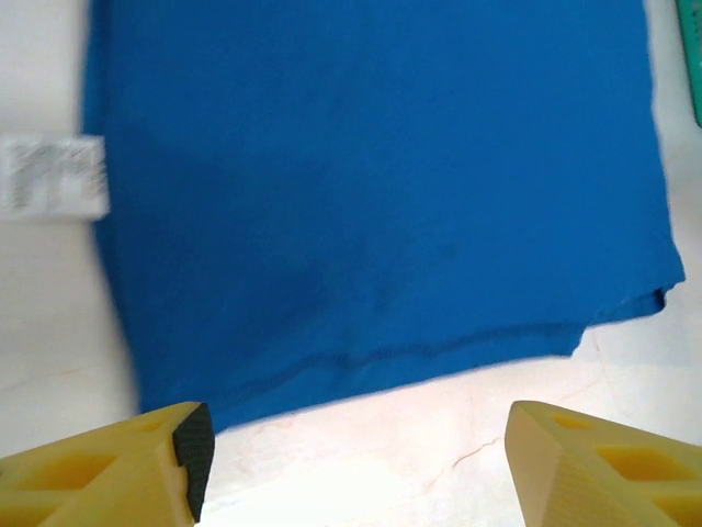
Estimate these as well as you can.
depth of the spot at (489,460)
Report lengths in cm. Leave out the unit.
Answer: 25.3
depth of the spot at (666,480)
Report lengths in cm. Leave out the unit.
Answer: 6.0
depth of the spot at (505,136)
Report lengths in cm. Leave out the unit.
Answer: 27.9
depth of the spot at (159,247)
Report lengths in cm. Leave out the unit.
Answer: 17.0
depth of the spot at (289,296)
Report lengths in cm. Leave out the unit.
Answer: 19.2
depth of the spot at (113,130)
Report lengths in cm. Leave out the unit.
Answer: 16.7
